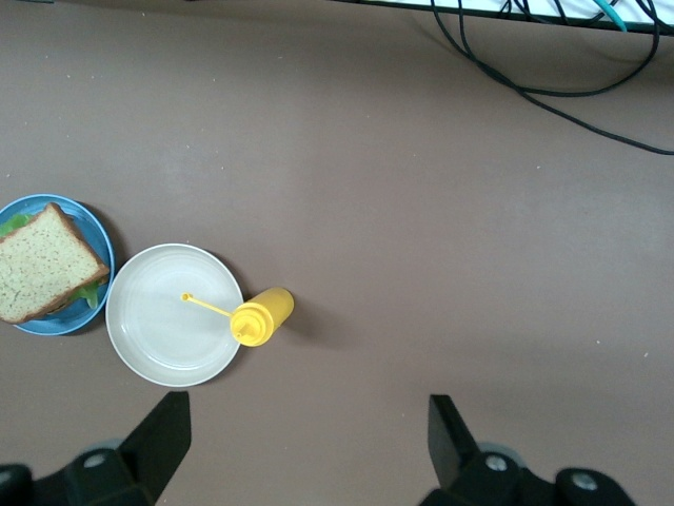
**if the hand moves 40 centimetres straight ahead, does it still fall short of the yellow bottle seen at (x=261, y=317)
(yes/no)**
No.

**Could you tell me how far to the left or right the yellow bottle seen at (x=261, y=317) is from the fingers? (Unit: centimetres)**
left 6.8

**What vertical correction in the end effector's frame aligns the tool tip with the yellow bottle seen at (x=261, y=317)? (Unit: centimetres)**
down 3.6

